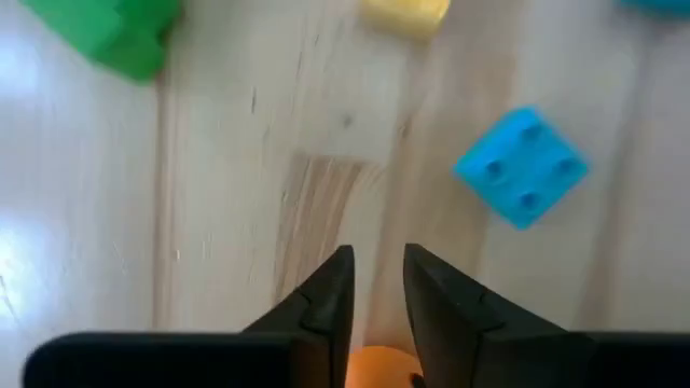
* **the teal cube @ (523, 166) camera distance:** 4.8 inches.
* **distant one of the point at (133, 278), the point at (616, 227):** The point at (133, 278).
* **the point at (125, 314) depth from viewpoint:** 6.6 inches.
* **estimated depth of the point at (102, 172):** 6.2 inches.
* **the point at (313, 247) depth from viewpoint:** 6.1 inches.
